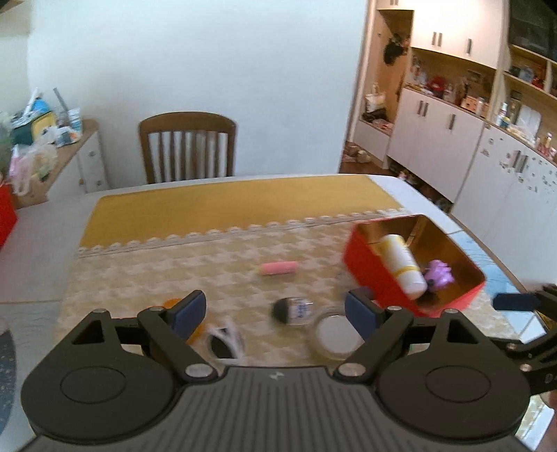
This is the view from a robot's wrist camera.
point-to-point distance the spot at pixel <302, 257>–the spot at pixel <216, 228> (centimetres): 16
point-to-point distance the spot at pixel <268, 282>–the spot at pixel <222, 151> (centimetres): 87
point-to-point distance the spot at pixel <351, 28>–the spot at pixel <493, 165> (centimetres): 147
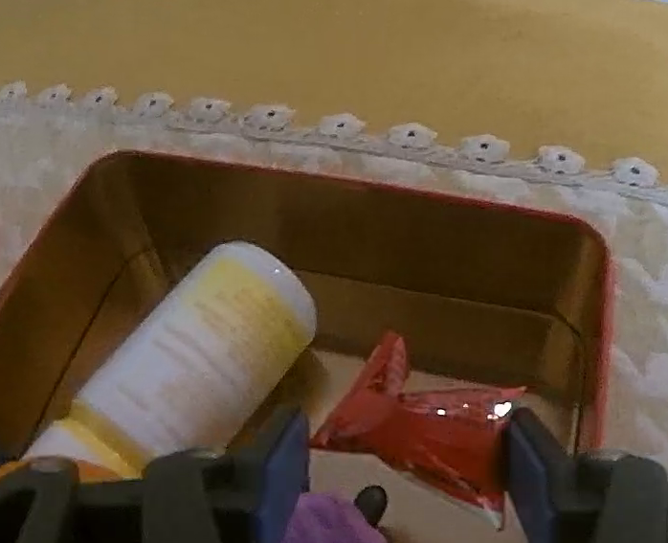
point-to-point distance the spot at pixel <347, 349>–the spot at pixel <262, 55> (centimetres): 20
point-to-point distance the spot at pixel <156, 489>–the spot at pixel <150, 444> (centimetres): 11
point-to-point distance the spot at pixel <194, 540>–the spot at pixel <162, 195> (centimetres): 20
